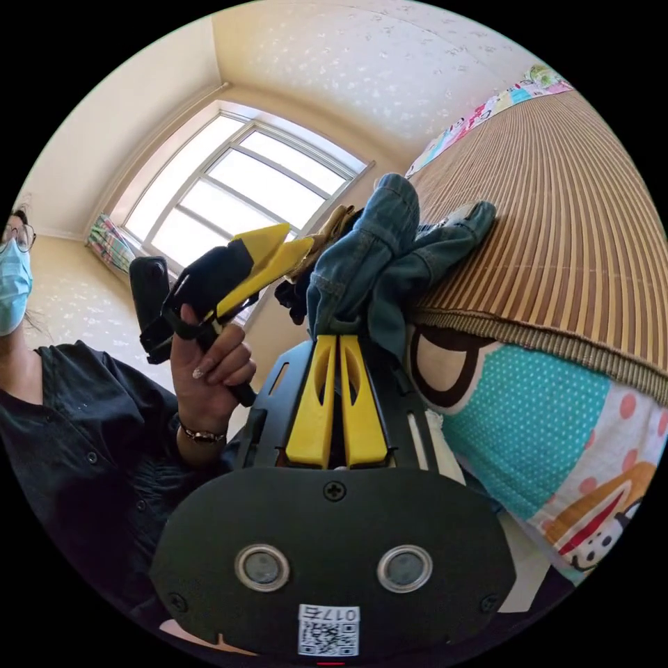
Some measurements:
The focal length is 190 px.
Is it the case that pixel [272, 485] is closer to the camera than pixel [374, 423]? Yes
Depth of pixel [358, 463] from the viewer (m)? In camera coordinates, pixel [358, 463] has a depth of 0.058 m.
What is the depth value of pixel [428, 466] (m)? The distance from the camera to pixel [428, 466] is 0.054 m.
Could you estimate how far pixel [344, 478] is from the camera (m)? Pixel [344, 478] sits 0.047 m from the camera.
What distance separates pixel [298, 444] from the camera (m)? The z-distance from the camera to pixel [298, 444] is 0.062 m.
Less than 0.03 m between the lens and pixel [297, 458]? No
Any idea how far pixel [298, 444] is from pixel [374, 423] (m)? The estimated distance from pixel [374, 423] to pixel [298, 444] is 0.029 m.
